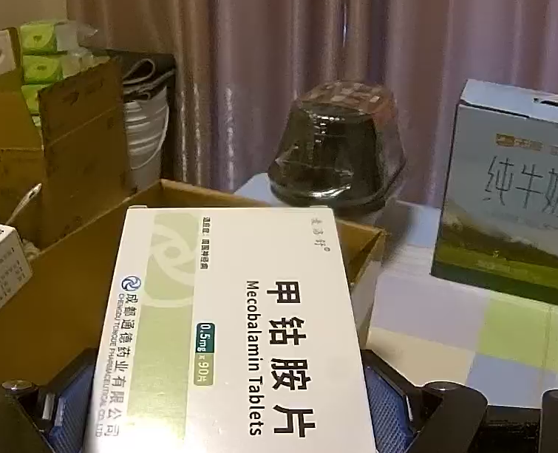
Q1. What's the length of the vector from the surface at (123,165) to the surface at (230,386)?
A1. 143.1 cm

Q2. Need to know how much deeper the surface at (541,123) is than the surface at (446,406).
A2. 39.2 cm

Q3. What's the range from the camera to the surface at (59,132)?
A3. 113.5 cm

